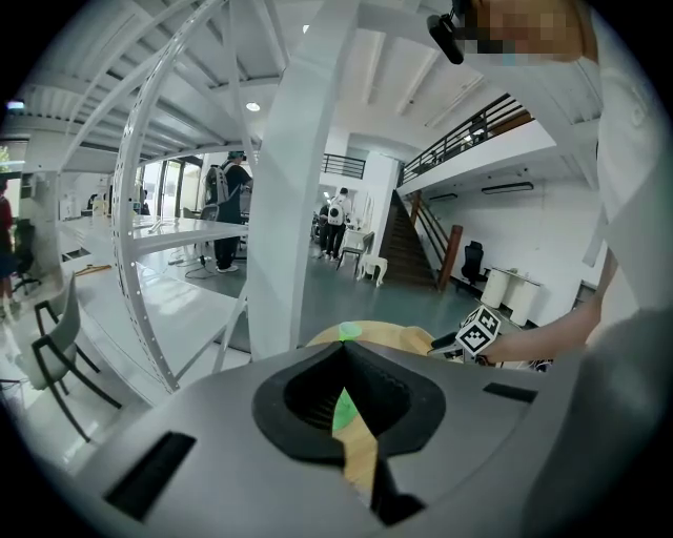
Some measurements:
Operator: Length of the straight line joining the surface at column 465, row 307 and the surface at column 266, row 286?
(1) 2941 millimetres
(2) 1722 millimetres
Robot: 1
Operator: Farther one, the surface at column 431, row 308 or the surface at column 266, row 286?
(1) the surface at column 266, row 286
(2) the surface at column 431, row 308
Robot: 2
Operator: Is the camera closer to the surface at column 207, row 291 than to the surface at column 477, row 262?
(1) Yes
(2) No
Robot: 1
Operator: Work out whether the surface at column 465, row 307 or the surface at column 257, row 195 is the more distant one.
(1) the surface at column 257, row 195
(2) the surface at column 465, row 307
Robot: 2
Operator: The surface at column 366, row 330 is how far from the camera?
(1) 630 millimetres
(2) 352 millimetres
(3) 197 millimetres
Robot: 1
